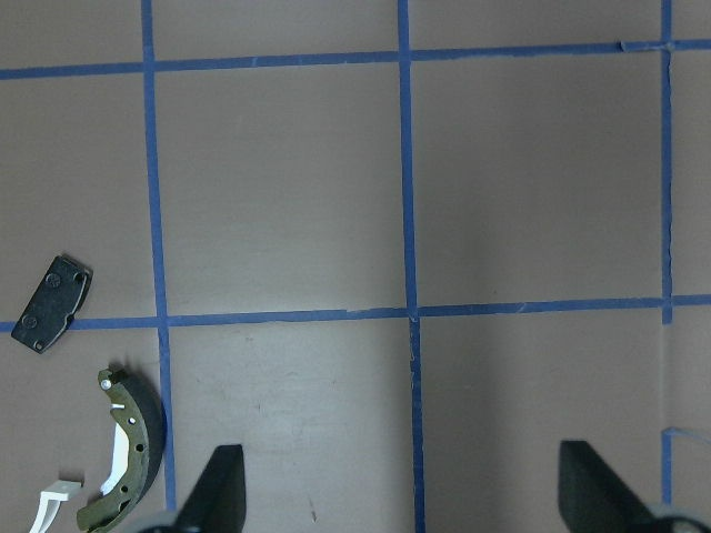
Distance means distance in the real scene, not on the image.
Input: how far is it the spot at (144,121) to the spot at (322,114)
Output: 0.166 m
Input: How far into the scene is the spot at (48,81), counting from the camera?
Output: 0.479 m
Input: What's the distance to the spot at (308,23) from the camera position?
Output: 0.477 m
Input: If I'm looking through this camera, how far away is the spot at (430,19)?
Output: 0.477 m
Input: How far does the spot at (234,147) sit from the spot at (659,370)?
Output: 0.456 m
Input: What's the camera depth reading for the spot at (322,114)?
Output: 0.481 m
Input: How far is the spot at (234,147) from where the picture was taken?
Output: 0.482 m
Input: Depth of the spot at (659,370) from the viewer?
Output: 0.493 m
